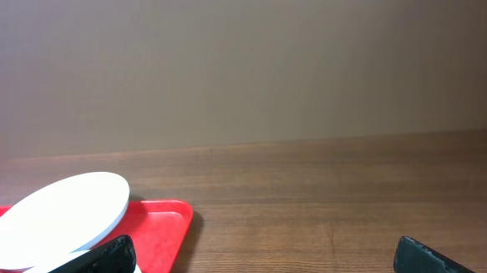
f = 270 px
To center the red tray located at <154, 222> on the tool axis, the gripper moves 16.2 centimeters to the left and 19.0 centimeters down.
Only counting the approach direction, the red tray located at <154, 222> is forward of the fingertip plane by 24.2 centimeters.
